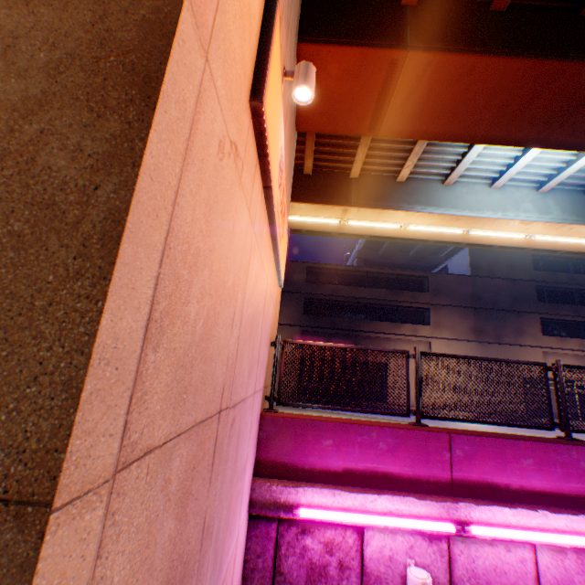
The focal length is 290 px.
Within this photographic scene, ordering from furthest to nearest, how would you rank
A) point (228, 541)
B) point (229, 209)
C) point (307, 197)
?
point (307, 197)
point (228, 541)
point (229, 209)

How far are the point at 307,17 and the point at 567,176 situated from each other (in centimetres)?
1020

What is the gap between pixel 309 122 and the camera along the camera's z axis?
732 centimetres

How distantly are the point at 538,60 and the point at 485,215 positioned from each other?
594 cm

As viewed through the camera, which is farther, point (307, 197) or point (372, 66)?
point (307, 197)

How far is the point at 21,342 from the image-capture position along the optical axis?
66 centimetres

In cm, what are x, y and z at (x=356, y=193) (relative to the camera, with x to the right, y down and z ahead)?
(241, -372, 1096)

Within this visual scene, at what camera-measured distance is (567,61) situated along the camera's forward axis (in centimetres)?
552

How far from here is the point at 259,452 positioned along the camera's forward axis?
4.45m

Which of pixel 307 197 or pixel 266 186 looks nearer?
pixel 266 186

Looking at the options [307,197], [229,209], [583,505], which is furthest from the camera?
[307,197]

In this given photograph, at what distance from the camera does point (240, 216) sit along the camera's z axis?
2.04 metres

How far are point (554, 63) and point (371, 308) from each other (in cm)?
2259

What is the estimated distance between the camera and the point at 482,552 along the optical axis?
4.08 meters

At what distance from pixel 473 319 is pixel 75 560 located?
3018cm

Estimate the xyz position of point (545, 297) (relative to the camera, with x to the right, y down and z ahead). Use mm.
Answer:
(22938, 456, 26547)

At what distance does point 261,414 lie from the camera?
4602 millimetres

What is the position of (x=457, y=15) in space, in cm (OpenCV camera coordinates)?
(329, -551, 583)

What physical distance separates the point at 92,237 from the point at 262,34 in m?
2.28

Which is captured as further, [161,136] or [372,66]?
[372,66]

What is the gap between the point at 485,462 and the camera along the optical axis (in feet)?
14.5

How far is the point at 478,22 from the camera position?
5.78 m

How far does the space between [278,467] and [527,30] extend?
30.3 feet
